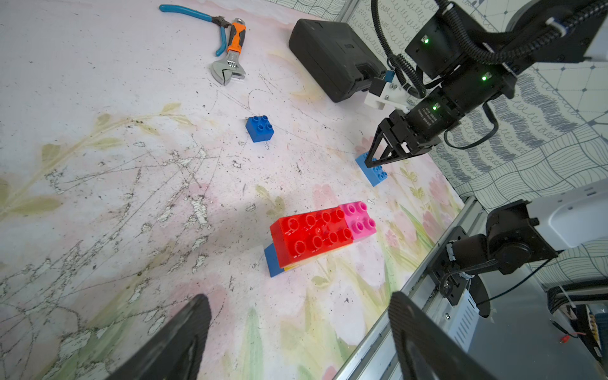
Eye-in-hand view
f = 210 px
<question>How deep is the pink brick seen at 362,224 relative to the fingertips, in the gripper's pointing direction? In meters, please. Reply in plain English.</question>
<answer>The pink brick seen at 362,224 lies ahead of the gripper tips, along the gripper axis, by 0.091 m.</answer>
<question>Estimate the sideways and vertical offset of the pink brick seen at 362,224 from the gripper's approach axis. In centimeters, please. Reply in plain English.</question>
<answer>In the gripper frame, pointing the fingers straight at the pink brick seen at 362,224 calls for a shift of 5.5 cm right and 2.7 cm down.</answer>
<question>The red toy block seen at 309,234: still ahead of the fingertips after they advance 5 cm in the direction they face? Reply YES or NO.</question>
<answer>YES</answer>
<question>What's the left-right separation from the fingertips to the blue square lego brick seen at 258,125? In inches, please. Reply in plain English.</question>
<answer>The sideways correction needed to align the end effector with the blue square lego brick seen at 258,125 is 2.4 in left.</answer>
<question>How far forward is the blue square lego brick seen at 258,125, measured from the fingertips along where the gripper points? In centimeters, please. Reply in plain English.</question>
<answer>Along the tool axis, the blue square lego brick seen at 258,125 sits beyond the tool tip by 26.0 cm.</answer>
